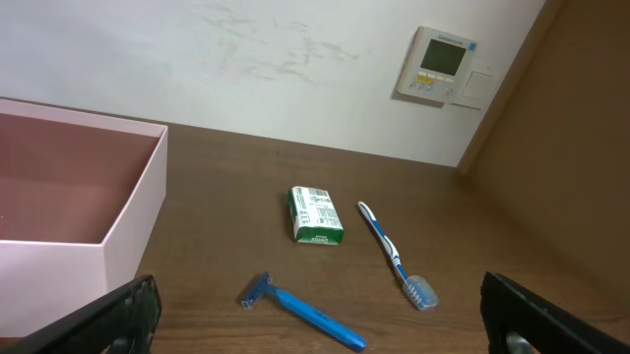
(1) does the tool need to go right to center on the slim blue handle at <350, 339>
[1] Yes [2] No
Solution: 1
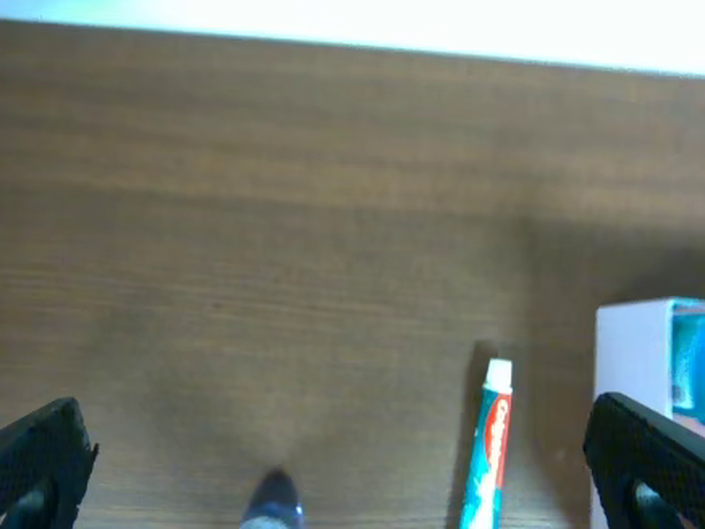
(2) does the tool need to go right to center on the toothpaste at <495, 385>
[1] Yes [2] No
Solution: 1
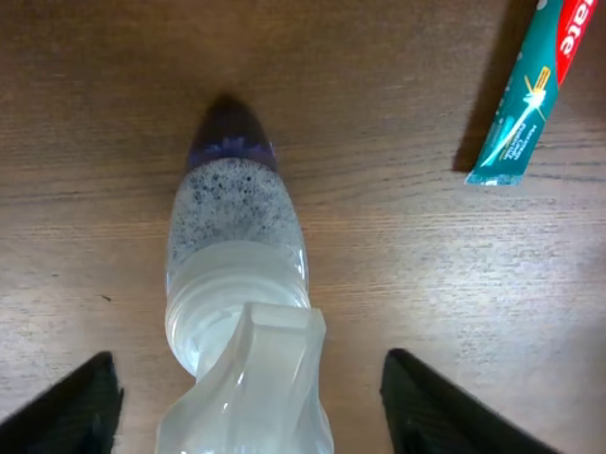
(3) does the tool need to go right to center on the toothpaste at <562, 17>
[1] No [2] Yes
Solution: 2
